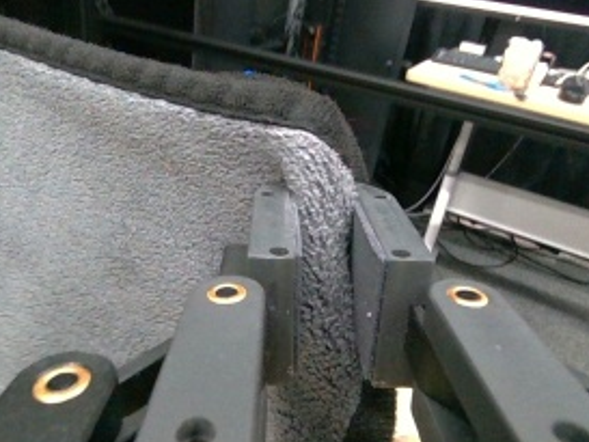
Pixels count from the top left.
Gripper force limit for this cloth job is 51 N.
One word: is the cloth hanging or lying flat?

Hanging

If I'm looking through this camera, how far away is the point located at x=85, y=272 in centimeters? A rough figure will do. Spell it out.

thirteen centimetres

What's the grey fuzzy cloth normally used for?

Wiping and drying surfaces

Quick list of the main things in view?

Gripper jaws, grey cloth, black rail, desk with items, cables

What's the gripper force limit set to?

The gripper force limit is 51 N.

